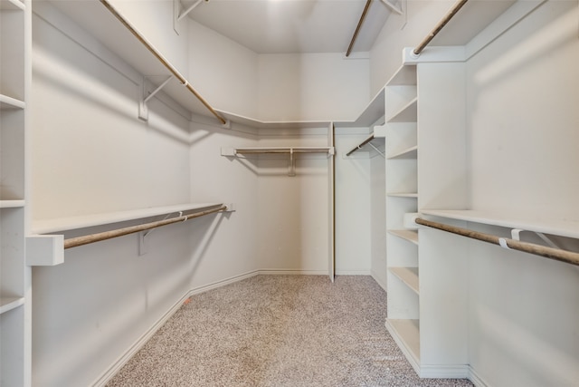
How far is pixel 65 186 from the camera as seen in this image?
1060 mm

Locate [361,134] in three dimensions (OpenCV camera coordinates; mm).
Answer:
(928, -758, 2803)

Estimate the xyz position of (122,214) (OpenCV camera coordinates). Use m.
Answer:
(-0.90, 0.11, 1.17)

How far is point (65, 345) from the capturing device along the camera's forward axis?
1046 mm

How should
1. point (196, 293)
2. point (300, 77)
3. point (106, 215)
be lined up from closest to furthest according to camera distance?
point (106, 215) → point (196, 293) → point (300, 77)

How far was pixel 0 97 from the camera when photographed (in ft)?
2.03

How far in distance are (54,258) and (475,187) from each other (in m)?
1.90

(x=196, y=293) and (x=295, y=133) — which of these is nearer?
(x=196, y=293)

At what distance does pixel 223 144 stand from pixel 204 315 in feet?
5.74

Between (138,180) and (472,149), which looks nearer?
(472,149)

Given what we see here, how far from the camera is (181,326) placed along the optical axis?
1766mm

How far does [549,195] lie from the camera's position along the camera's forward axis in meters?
0.87

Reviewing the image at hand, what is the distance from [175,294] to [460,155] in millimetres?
2481

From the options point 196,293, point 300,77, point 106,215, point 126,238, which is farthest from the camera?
point 300,77

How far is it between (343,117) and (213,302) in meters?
2.60

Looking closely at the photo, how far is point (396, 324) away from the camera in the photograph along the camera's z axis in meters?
1.68

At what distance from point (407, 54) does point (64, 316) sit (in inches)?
89.5

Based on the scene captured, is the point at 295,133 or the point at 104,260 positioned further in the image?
the point at 295,133

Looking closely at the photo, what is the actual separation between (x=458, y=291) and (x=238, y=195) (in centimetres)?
218

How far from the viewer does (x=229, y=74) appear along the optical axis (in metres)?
2.54

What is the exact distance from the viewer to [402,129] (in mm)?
1670

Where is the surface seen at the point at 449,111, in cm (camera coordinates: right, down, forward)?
(95, -49, 129)

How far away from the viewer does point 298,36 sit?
8.26 feet
